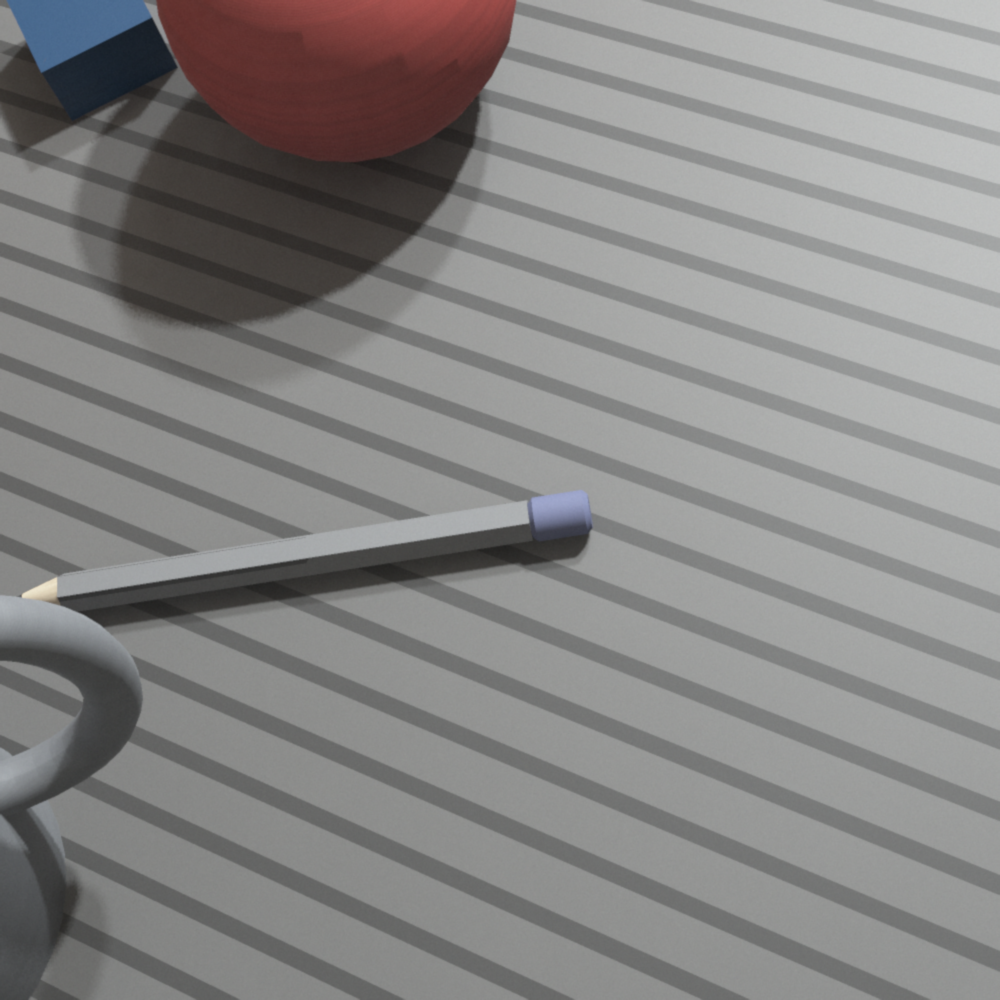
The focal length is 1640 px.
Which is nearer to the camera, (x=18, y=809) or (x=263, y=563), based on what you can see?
(x=18, y=809)

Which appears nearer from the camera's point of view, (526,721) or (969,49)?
(526,721)

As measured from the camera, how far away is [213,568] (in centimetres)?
32.6

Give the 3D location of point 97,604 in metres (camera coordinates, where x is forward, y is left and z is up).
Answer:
(0.330, 0.081, -0.021)

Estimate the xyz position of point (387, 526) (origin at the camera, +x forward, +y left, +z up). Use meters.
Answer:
(0.324, 0.022, -0.005)

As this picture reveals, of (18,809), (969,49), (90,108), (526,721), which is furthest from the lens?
(90,108)

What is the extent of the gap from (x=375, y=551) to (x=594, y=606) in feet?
0.15

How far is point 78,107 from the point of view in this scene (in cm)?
38.4

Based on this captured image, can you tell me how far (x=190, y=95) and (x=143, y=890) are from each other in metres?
0.18

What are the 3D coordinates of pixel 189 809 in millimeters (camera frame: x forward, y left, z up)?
(315, 60, -60)

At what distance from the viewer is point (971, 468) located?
1.048 feet

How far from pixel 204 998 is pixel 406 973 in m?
0.04

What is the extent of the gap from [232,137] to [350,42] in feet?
0.23

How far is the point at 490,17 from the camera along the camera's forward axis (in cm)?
33.0

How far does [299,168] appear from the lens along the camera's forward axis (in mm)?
371

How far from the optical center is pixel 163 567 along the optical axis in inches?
12.89

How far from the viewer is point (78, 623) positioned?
0.25 m

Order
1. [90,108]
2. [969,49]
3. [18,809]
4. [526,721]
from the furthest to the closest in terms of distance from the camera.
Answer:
[90,108]
[969,49]
[526,721]
[18,809]

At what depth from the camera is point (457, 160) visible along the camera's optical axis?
0.37m

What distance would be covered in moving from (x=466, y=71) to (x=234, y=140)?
0.07 meters

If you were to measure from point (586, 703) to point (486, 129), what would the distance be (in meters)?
0.14

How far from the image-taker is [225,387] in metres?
0.35
